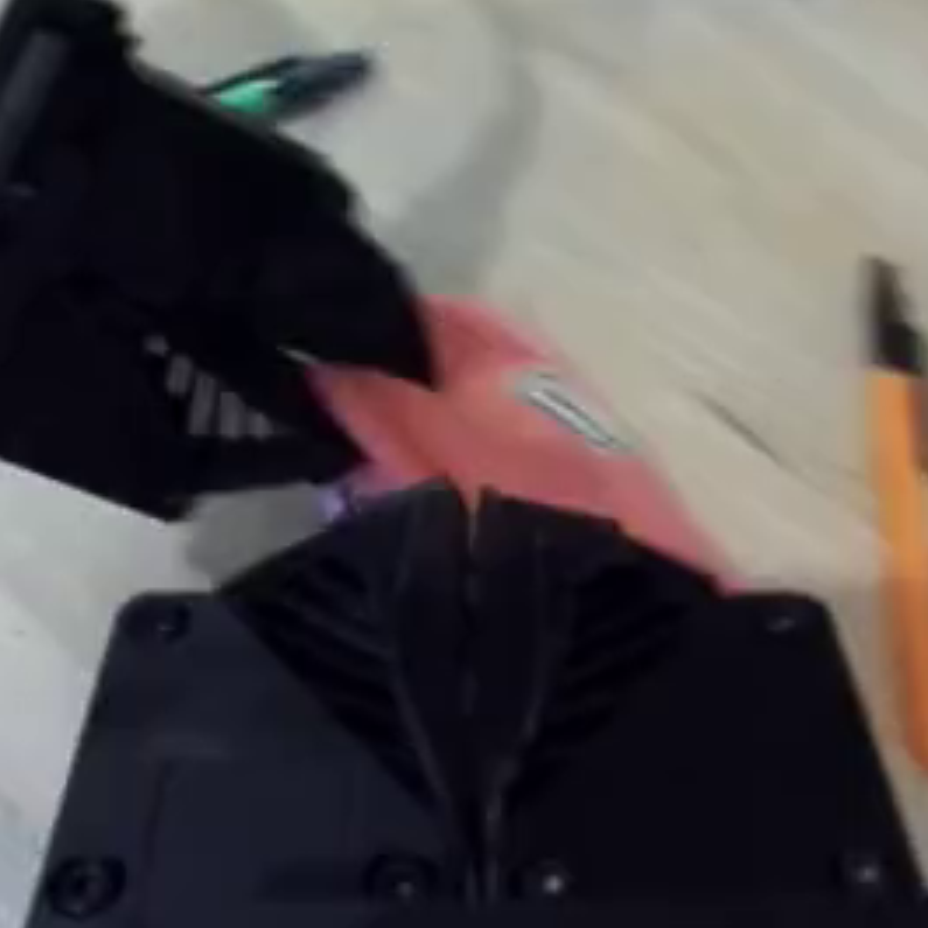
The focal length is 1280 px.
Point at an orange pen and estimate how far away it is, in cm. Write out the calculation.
Position in the image: (908, 523)
Edges: (894, 266), (924, 769)
Size in pixels = √((924 - 894)² + (769 - 266)²) = 504 px
Actual size ≈ 14.1 cm
Depth = focal length · actual size / size in pixels = 1280 · 14.1 / 504 = 35.8 cm
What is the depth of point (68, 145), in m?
0.244
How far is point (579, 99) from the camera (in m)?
0.392
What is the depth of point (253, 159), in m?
0.265
